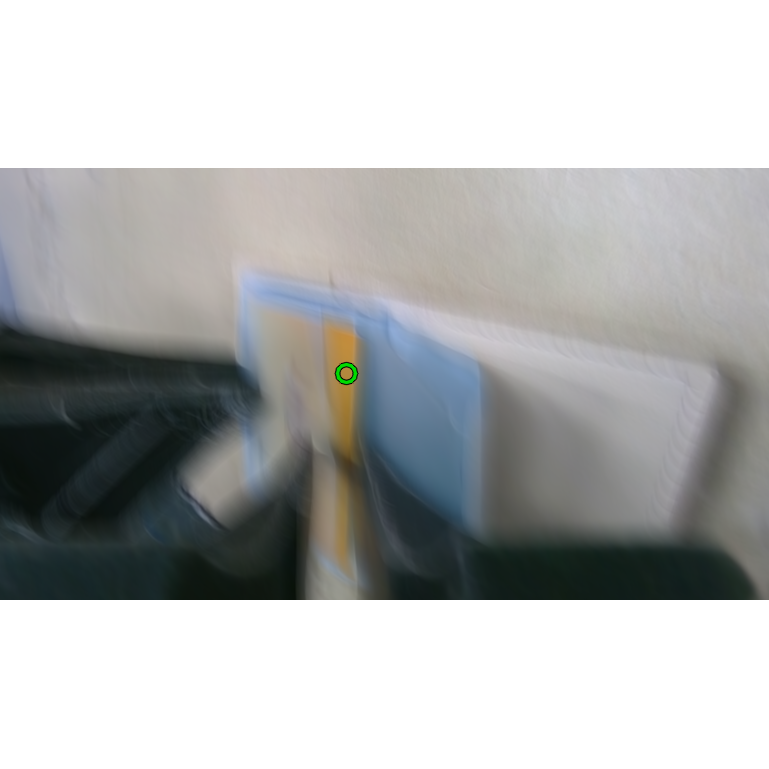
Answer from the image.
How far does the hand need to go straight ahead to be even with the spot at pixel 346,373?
Roughly 1.9 centimeters.
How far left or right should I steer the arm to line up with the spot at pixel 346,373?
Close to 0.3 centimeters to the right.
